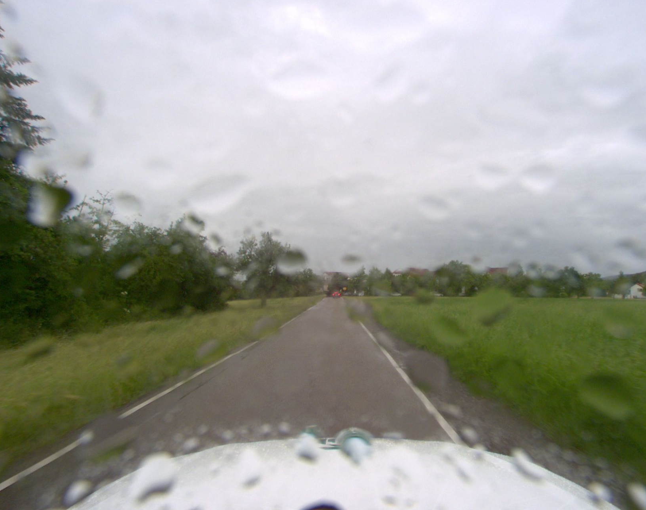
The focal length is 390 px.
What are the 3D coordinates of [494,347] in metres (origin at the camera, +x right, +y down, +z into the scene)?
(3.53, 1.88, 7.70)

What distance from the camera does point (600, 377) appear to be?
4211 millimetres

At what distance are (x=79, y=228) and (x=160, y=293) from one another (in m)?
6.51

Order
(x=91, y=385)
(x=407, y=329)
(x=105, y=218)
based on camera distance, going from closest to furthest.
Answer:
(x=91, y=385), (x=407, y=329), (x=105, y=218)

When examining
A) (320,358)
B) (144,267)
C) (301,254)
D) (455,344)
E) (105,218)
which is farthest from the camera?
(301,254)

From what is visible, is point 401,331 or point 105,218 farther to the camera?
point 105,218

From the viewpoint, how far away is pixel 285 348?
1110cm

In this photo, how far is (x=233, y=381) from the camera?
6896 millimetres

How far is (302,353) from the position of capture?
32.8 ft

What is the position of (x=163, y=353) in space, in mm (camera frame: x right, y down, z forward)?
(-3666, 2251, 8797)

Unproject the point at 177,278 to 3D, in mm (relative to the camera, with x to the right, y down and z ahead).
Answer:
(-9664, 1610, 25880)

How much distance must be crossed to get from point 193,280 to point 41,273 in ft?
46.1

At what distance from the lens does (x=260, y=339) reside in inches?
572

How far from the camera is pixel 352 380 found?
6933 mm

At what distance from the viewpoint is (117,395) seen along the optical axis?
6199 millimetres

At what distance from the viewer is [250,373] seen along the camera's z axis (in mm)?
7687

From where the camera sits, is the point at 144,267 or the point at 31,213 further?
the point at 144,267

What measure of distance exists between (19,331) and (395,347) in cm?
1419

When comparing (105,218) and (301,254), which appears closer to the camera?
(105,218)

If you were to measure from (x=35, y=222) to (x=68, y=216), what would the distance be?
22.3 ft

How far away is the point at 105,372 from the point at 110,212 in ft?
86.1

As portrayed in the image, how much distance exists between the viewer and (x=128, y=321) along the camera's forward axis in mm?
22318

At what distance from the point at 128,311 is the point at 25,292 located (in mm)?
9430
